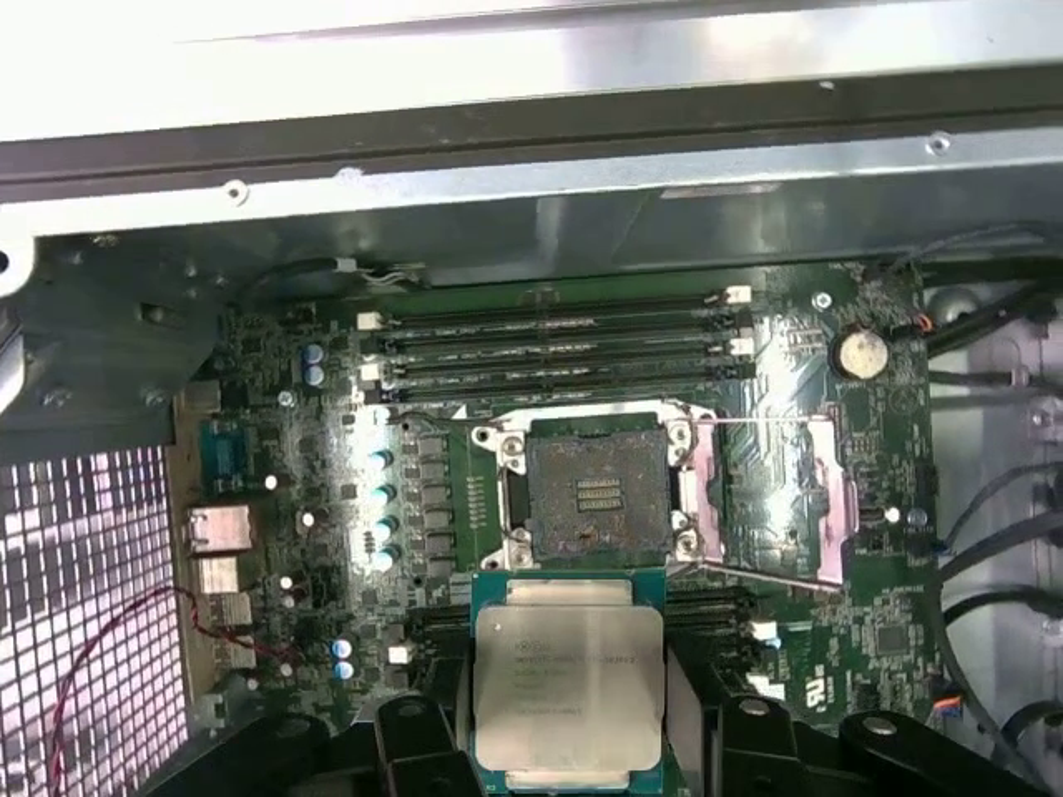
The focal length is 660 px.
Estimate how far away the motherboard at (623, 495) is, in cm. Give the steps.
True size ≈ 30.5 cm
Edge pixels: (203, 495), (934, 495)
Size in the image = 934 − 203 = 731 px
Depth = focal length × true size ÷ size in the image = 660 × 30.5 ÷ 731 = 27.5 cm
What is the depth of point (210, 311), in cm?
23.2
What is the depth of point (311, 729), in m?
0.104
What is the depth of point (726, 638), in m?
0.277
